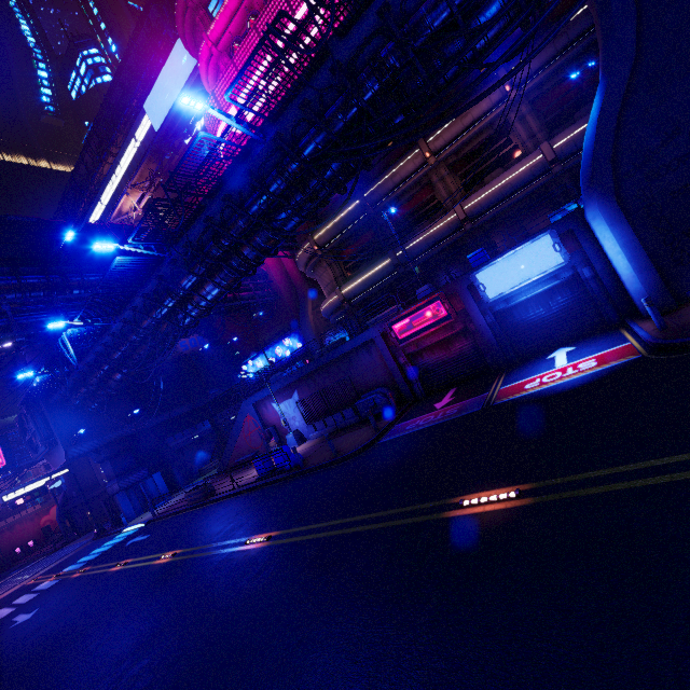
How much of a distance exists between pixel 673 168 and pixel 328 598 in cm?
1577

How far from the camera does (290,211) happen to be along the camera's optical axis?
15.6 m

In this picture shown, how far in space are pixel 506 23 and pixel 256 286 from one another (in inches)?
1290

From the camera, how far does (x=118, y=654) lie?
8.10m

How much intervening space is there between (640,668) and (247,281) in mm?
37775

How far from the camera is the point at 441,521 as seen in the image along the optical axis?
675 centimetres

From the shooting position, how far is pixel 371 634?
490 cm

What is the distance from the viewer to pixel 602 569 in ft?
13.5

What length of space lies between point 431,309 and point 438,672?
1509cm

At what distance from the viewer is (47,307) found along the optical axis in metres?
23.1

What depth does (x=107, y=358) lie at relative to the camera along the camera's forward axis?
23906 mm

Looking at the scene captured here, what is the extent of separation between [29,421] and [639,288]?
42.8 m

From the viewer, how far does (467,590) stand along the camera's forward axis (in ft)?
15.8

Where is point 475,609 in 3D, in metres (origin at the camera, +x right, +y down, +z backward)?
(1.68, 3.40, -4.44)

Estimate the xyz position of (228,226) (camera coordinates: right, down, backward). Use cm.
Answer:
(-548, -553, -1616)

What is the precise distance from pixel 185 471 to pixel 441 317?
3157 cm

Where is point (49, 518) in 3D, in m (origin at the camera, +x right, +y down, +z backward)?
(-49.62, 29.01, -57.84)

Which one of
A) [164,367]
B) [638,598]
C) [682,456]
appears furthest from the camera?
[164,367]

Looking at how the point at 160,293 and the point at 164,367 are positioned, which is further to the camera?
the point at 164,367

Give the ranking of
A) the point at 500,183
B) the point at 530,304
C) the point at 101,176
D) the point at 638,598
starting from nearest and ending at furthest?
the point at 638,598 → the point at 530,304 → the point at 500,183 → the point at 101,176

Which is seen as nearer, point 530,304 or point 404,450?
point 404,450

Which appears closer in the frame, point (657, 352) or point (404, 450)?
point (657, 352)

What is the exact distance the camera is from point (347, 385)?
836 inches
